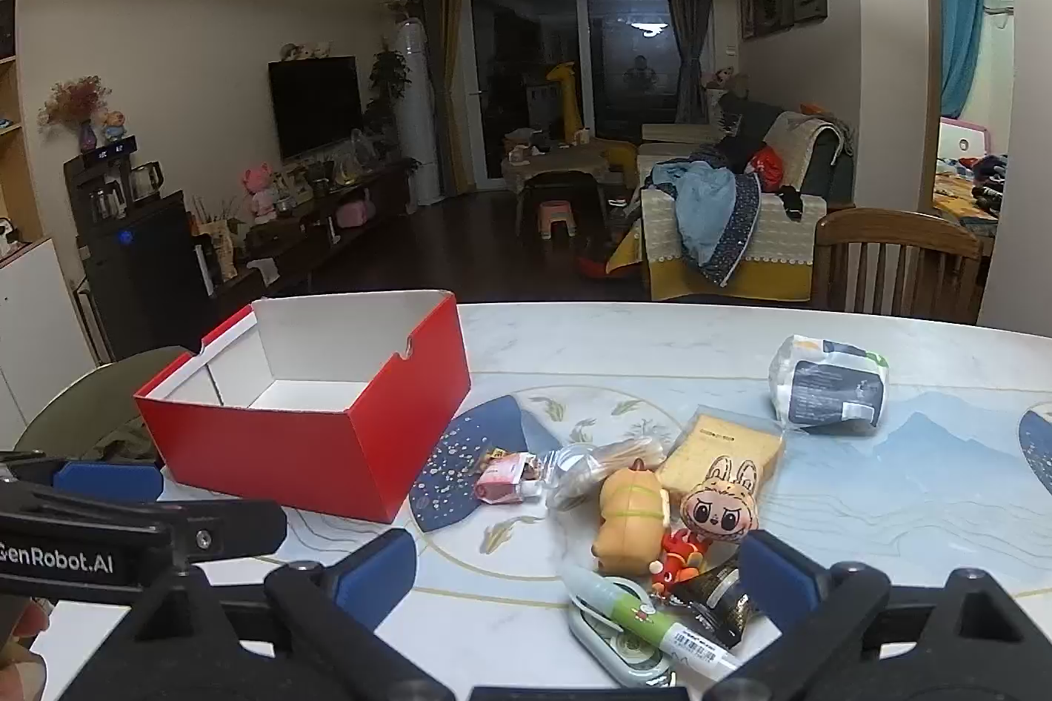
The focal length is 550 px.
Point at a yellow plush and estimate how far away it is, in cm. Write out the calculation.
Location: (630, 512)
Opposite edges: (624, 576), (640, 468)
Apparent size = sqrt((640 - 624)^2 + (576 - 468)^2) = 109 px
True size ≈ 7.4 cm
Depth = focal length * true size / apparent size = 550 * 7.4 / 109 = 37.3 cm
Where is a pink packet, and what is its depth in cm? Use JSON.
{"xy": [508, 480], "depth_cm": 41.5}
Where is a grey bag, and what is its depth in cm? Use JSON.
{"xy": [830, 382], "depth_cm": 46.8}
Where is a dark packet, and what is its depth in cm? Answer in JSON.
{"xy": [723, 597], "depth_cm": 31.0}
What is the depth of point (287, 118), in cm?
293.2
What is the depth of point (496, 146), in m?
4.72
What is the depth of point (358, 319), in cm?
55.9
